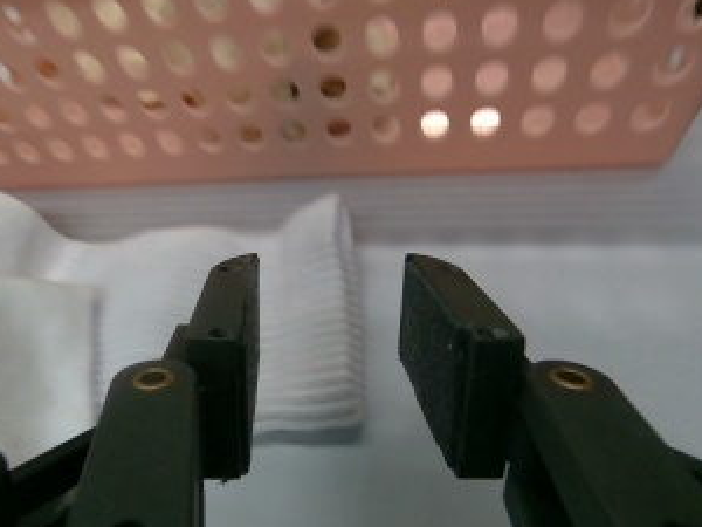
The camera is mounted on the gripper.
point (139,382) ↔ point (551,36) distance (meters) = 0.131
more remote of point (588,249) and point (139,382) = point (588,249)
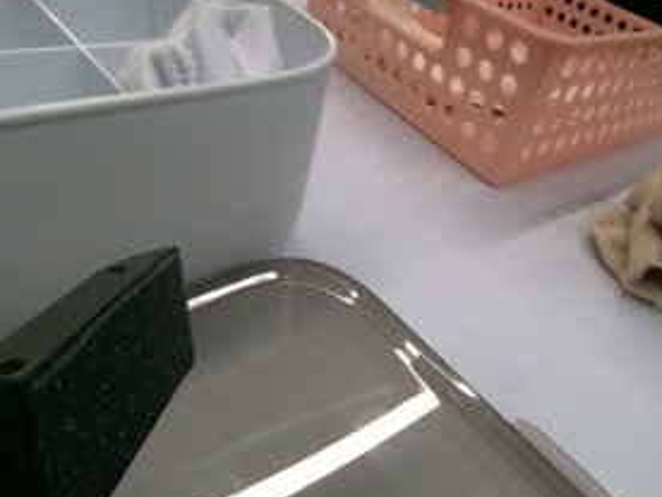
point (617,27) ↔ point (454,255) distance (meters) = 0.354
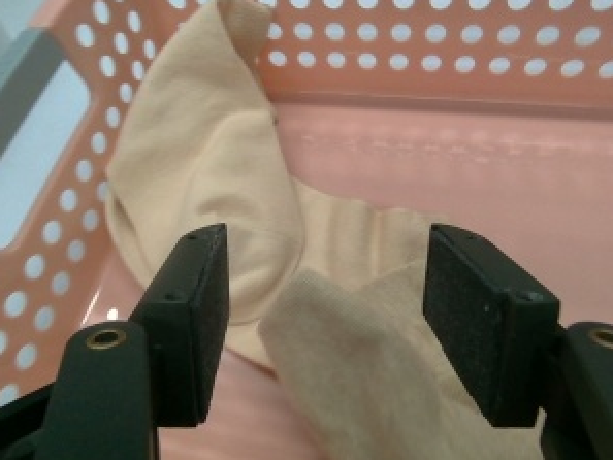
point (93,343) ↔ point (347,13) distance (meters) = 0.182
